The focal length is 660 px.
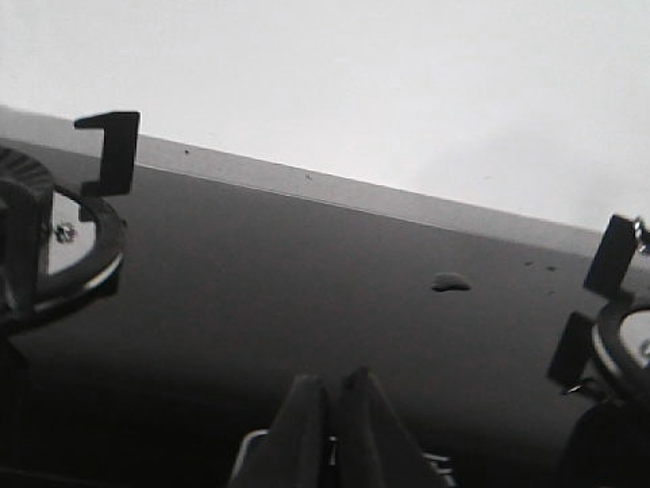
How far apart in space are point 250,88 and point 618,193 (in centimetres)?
33.1

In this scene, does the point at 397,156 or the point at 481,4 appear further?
the point at 397,156

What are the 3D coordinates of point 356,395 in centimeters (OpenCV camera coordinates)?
(0.5, 2.4, 10.4)

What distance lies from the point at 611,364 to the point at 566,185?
0.27 meters

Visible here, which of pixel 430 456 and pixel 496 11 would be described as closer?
pixel 430 456

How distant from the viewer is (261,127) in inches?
21.73

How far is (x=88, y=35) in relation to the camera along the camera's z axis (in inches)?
20.51

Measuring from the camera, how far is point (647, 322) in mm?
388

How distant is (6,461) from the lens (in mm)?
209

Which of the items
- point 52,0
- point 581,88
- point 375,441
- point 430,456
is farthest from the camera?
point 581,88

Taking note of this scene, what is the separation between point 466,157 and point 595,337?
0.24m

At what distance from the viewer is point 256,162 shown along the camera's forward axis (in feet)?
1.81

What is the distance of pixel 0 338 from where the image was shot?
26.4 cm

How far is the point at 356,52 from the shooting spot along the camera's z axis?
1.743 ft

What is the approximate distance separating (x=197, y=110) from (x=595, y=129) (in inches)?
13.11

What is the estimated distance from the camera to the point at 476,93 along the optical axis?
0.55m

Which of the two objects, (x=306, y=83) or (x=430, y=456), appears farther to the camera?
(x=306, y=83)

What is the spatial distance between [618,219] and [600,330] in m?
0.07

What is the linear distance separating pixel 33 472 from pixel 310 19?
1.330ft

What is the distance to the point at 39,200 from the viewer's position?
24.6 cm

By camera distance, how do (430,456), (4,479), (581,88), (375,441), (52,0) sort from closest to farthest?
1. (375,441)
2. (4,479)
3. (430,456)
4. (52,0)
5. (581,88)

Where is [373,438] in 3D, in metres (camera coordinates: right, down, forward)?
(0.007, 0.026, 0.090)

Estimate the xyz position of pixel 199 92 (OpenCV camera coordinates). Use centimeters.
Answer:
(-10.1, -12.2, 53.9)
